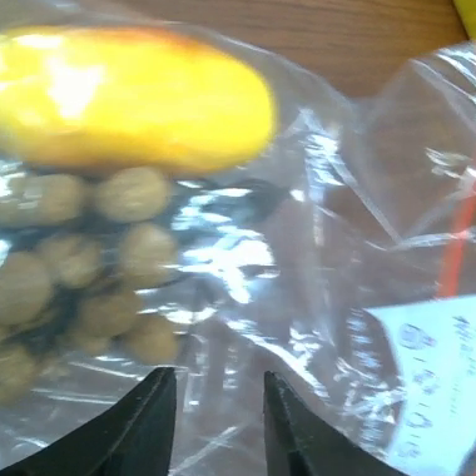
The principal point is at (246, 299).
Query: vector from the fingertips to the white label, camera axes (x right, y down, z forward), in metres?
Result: (0.086, 0.010, 0.048)
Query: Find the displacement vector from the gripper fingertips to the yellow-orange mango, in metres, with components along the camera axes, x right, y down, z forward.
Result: (-0.035, -0.091, 0.016)
